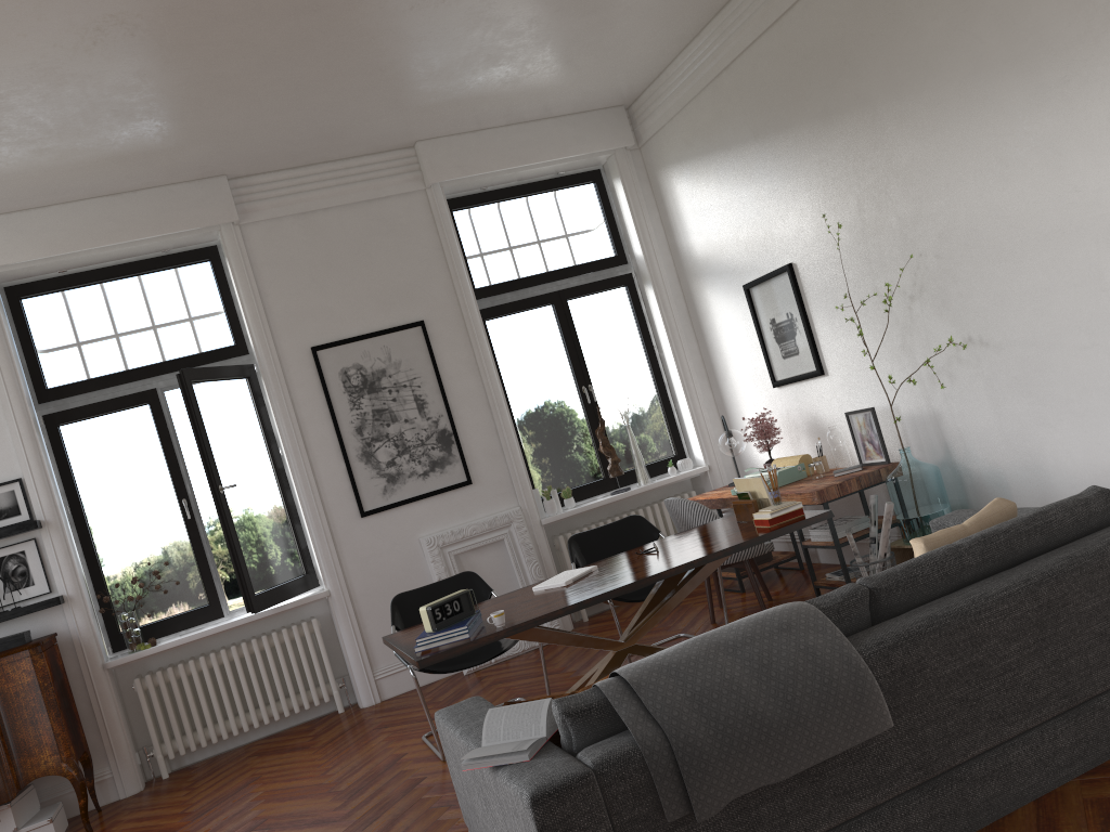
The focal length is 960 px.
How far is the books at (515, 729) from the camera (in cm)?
290.6
